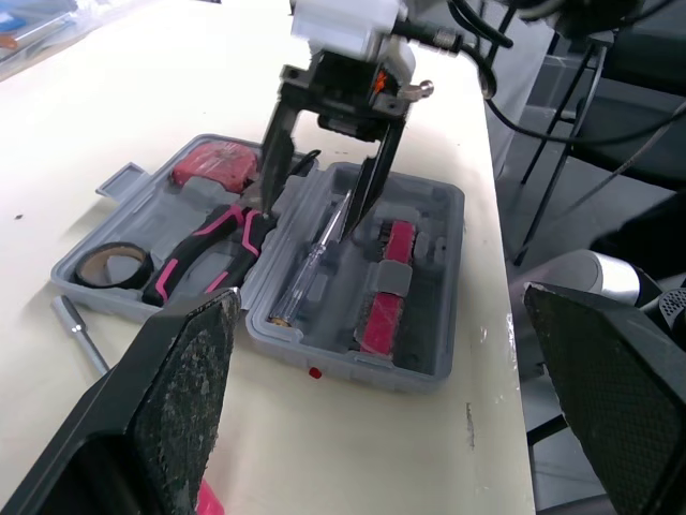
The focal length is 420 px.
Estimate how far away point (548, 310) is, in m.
0.093
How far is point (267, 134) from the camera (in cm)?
25.4
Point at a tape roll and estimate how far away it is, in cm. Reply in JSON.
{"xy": [91, 267], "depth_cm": 26.2}
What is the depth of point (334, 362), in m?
0.223
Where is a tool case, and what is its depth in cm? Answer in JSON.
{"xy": [158, 211], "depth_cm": 31.1}
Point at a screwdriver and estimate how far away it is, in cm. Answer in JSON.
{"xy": [284, 313], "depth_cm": 24.5}
